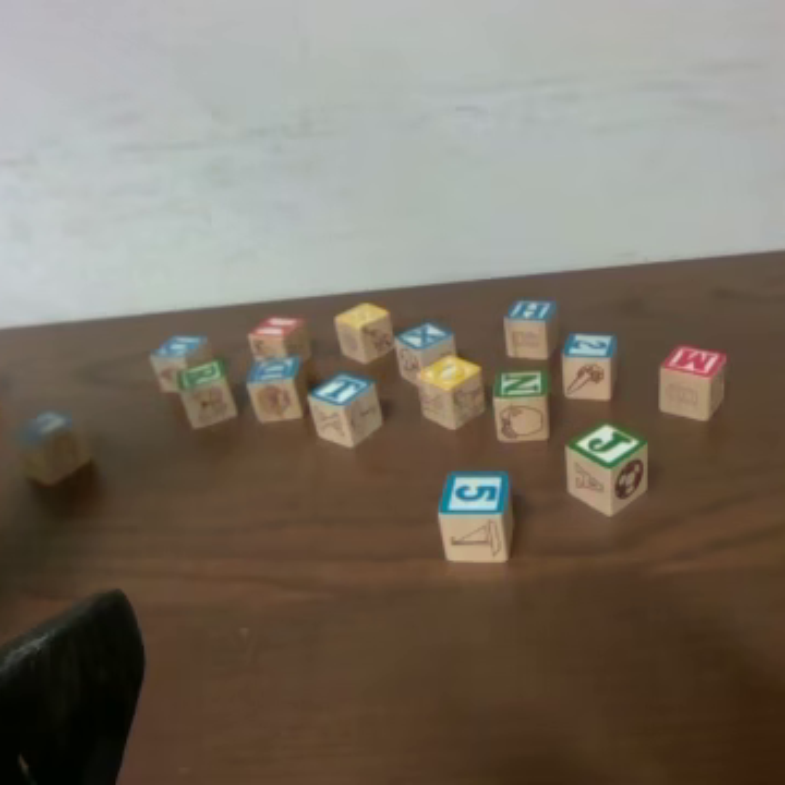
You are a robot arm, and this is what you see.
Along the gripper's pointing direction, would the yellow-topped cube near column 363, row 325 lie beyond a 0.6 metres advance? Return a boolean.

false

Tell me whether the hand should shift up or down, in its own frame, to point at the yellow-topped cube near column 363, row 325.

down

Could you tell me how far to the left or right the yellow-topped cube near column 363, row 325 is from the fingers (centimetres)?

left 8.7 centimetres

